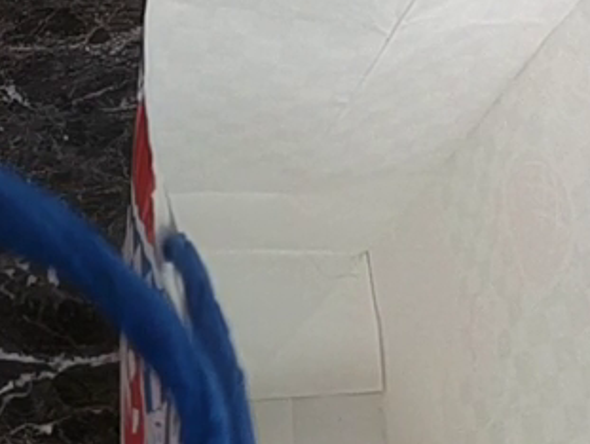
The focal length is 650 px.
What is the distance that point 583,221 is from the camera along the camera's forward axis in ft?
0.686

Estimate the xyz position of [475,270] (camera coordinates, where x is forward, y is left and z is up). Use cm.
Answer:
(27.4, -7.8, -1.9)

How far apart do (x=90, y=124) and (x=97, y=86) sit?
0.034m

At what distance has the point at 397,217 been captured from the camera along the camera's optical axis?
0.339 metres

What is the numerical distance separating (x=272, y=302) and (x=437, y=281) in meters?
0.096

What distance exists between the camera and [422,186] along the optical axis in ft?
1.020

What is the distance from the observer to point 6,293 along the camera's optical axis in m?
0.374

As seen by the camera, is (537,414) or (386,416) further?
(386,416)

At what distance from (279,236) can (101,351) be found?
12.8 centimetres

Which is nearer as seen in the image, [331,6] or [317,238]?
[331,6]

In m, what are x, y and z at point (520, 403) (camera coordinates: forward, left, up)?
(0.239, -0.090, -0.068)

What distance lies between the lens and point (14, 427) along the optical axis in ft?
1.114

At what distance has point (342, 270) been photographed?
0.372 meters

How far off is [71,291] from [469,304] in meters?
0.237

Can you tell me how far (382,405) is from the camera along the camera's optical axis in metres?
0.357

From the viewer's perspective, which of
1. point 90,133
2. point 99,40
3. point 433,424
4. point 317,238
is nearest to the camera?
point 433,424

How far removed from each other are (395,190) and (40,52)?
0.300 m

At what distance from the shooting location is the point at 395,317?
346 millimetres

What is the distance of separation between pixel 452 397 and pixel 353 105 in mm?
140

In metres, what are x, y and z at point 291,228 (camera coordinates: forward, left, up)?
(0.335, 0.002, -0.003)

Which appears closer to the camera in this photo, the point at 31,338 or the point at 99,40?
the point at 31,338

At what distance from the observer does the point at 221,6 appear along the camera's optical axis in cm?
18.3

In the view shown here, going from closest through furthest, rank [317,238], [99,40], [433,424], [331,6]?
[331,6] → [433,424] → [317,238] → [99,40]
